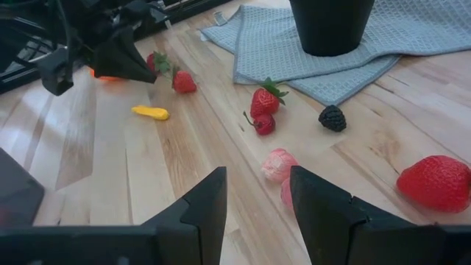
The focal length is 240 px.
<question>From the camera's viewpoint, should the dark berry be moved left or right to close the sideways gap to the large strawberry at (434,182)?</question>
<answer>right</answer>
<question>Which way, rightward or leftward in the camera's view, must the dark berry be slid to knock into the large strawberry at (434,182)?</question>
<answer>rightward</answer>
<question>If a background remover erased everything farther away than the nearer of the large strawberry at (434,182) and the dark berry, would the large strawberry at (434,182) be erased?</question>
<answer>no</answer>
